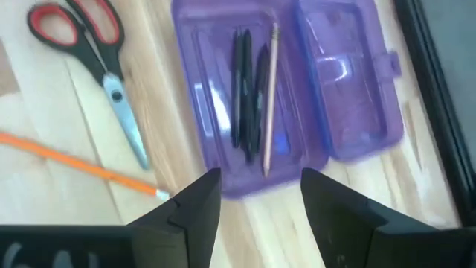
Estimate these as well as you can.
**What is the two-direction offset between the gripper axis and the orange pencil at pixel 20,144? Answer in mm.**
Left: 208mm / down: 27mm.

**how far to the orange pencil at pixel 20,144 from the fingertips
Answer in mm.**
About 234mm.

